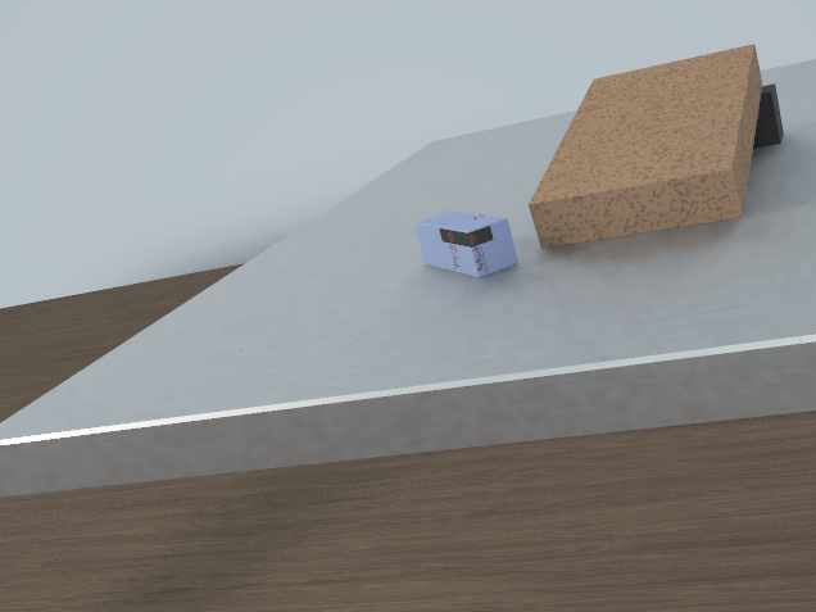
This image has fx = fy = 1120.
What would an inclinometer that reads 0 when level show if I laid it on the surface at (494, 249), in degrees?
90°.
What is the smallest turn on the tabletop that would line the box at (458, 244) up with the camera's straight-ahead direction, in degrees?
20°.
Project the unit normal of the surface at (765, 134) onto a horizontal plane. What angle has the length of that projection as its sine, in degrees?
90°.
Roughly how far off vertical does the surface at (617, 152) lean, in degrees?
79°.
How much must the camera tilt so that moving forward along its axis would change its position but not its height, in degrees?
14°.
